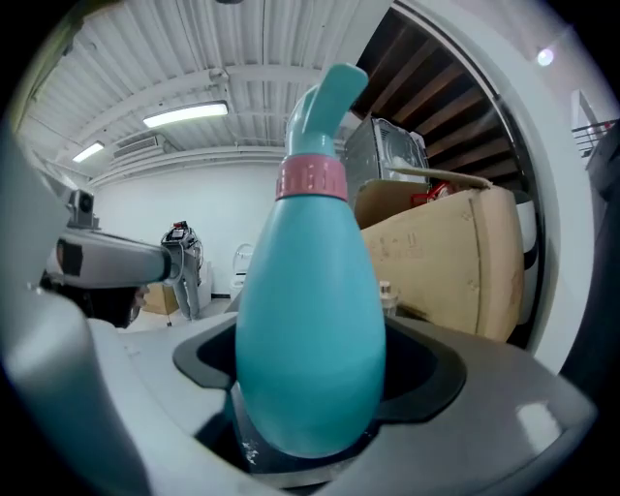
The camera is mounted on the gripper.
Which object, the ribbed pink collar or the spot at x=382, y=137, has more distance to the camera?
The spot at x=382, y=137
Looking at this photo, is the spot at x=189, y=279 or the spot at x=208, y=299 farther from where the picture was taken?
The spot at x=208, y=299
